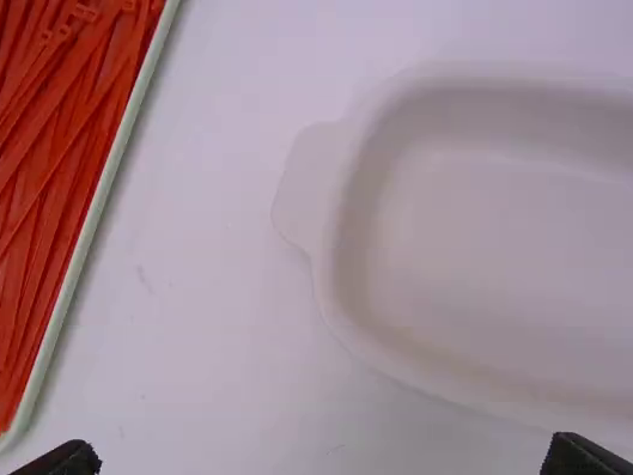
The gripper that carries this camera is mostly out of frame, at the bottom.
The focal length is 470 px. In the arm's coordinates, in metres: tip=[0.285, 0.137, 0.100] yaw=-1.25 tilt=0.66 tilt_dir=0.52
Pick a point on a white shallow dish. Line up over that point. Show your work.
White shallow dish: at (497, 226)
Going straight down, the gripper lands at: (366, 418)
Offset right in the image ≈ 0.068 m
Offset up in the image ≈ 0.092 m
Image right, in the arm's axes = (cos(yaw), sin(yaw)) = (cos(-1.25), sin(-1.25)) = (0.315, -0.949)
Image up, in the arm's axes = (-sin(yaw), cos(yaw)) = (0.949, 0.315)
Move = offset right × image right + offset up × image up = 0.068 × (0.315, -0.949) + 0.092 × (0.949, 0.315) = (0.109, -0.036) m
Target = tip + move = (0.285, 0.137) + (0.109, -0.036) = (0.394, 0.101) m
Length of the move = √(0.109² + (-0.036)²) = 0.115 m
Lined up before moving (within 0.02 m)? 0.115 ≥ 0.02, so no
